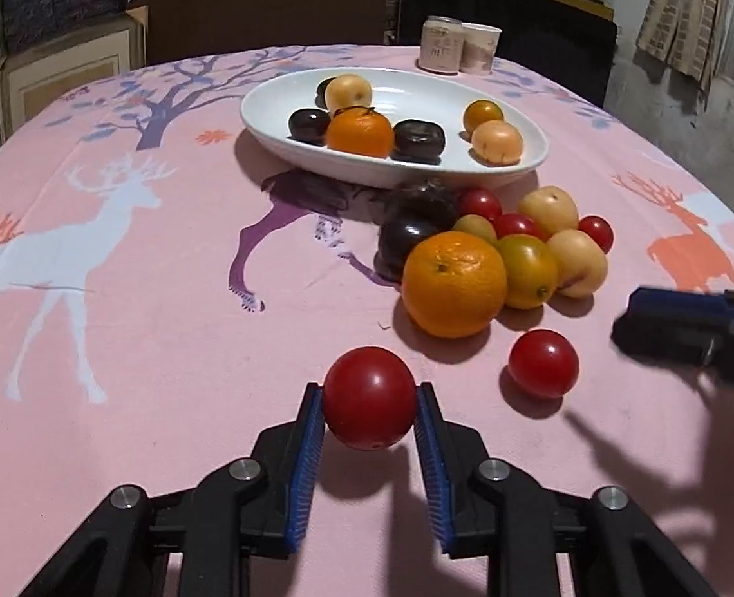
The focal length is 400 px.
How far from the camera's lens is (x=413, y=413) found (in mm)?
110

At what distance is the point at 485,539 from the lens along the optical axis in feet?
0.206

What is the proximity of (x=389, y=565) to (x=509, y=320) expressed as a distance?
0.422 ft

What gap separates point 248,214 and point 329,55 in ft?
1.491

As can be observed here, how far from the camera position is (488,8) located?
1080 mm

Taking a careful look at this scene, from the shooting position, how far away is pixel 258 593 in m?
0.097

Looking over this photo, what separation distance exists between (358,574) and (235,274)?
0.152m

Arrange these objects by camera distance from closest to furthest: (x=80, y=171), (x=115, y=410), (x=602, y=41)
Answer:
(x=115, y=410) < (x=80, y=171) < (x=602, y=41)

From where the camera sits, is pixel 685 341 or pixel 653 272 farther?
pixel 653 272

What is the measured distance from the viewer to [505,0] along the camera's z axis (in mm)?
1064

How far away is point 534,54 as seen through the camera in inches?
48.23

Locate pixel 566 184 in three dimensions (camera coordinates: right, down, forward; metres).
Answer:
(0.174, -0.100, 0.305)

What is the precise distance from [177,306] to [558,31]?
167.5 cm

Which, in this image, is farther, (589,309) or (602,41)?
(602,41)

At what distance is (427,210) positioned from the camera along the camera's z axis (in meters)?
0.204

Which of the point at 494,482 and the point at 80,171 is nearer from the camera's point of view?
the point at 494,482

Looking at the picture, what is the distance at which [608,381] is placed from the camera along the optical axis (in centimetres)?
16.6

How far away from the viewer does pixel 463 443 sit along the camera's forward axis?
8.7cm

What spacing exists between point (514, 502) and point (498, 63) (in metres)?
0.765

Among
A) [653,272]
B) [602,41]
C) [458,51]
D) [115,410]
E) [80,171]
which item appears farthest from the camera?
[602,41]

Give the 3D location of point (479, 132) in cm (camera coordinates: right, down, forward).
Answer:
(8.9, -13.2, 28.6)

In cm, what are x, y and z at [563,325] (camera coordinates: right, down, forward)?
(10.3, 1.4, 19.0)

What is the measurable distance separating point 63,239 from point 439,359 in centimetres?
24.1
